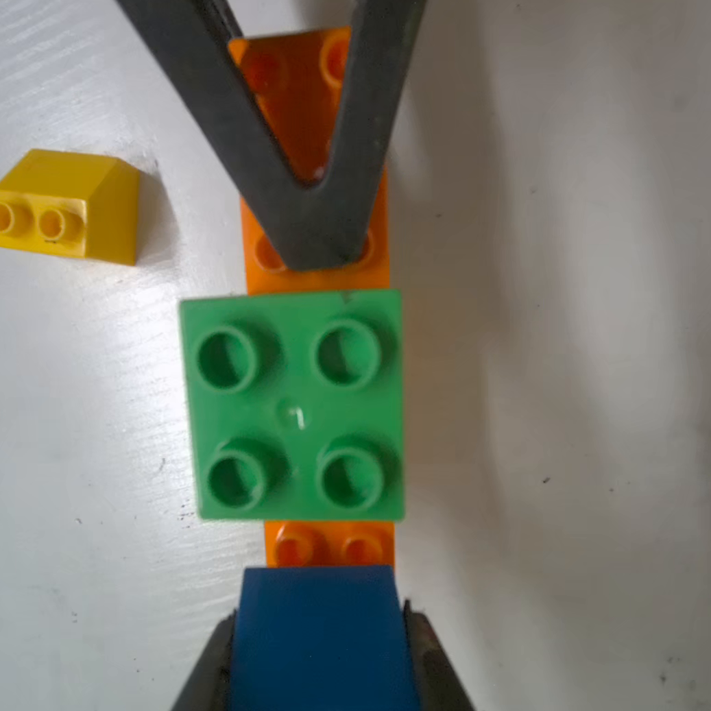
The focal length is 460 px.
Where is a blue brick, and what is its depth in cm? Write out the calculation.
Position in the image: (322, 685)
Opposite edges: (229, 680), (412, 676)
Span in the image = sqrt((412 - 229)^2 + (680 - 676)^2) = 183 px
Actual span ≈ 3.0 cm
Depth = focal length * actual span / span in the image = 460 * 3.0 / 183 = 7.5 cm
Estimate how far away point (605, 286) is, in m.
0.148
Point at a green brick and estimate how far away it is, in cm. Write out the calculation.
Position in the image: (290, 362)
Opposite edges: (290, 294), (294, 519)
Span in the image = sqrt((294 - 290)^2 + (519 - 294)^2) = 225 px
Actual span ≈ 3.8 cm
Depth = focal length * actual span / span in the image = 460 * 3.8 / 225 = 7.8 cm
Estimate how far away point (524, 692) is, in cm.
17.2
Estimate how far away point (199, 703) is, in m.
0.072
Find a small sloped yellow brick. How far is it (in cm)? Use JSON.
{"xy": [62, 208], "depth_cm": 13.4}
